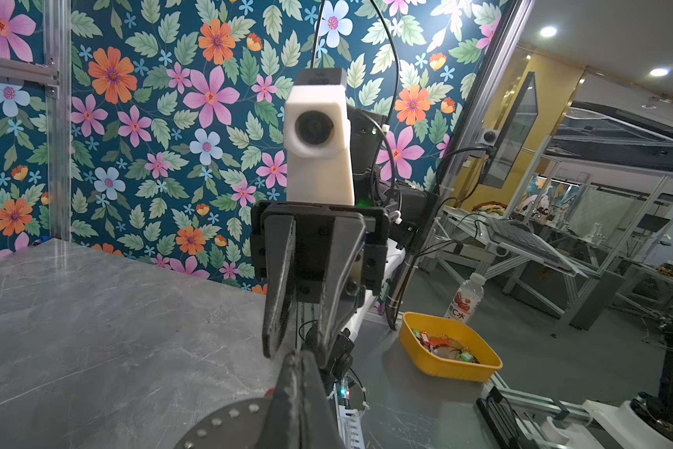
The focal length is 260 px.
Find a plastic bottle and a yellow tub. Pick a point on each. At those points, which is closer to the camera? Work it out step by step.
Plastic bottle: at (469, 295), depth ≈ 81.4 cm
Yellow tub: at (436, 365), depth ≈ 63.3 cm
Comparison: 63.3 < 81.4
Answer: yellow tub
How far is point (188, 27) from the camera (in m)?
0.622
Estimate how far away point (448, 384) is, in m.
0.643
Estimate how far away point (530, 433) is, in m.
0.570
